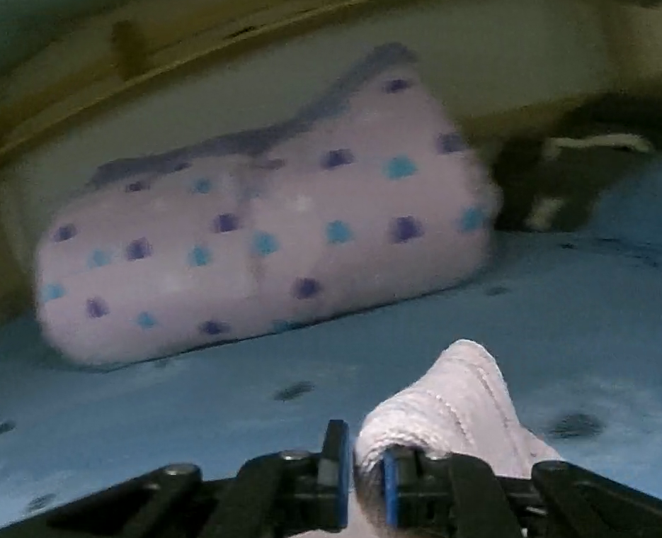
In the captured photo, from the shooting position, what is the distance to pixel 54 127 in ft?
4.370

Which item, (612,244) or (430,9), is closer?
(612,244)

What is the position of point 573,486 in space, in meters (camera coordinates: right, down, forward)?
(0.040, 0.035, 0.074)

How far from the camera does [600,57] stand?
1190 millimetres

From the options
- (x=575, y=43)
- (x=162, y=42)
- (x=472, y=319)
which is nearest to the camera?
(x=472, y=319)

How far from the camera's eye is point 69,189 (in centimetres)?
146.7

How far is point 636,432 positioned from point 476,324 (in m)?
0.336

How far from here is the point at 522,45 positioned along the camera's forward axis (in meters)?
1.219

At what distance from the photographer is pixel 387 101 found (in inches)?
33.28

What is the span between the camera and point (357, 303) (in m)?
0.853

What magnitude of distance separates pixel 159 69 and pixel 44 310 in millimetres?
669

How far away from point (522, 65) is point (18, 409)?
141.5cm

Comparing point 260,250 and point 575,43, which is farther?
point 575,43

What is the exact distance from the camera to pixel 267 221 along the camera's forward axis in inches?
32.55

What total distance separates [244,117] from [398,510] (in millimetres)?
1354

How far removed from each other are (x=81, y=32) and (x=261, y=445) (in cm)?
134.4

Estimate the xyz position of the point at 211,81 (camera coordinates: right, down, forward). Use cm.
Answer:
(-32.4, -50.4, 133.0)

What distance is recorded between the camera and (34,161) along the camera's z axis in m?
1.467

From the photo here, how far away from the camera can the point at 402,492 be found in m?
0.089

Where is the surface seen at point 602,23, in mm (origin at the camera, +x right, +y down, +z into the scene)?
(697, -658, 1140)

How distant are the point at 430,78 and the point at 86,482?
1.170 meters

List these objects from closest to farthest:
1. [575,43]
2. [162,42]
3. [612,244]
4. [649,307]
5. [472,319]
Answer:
[649,307]
[472,319]
[612,244]
[575,43]
[162,42]
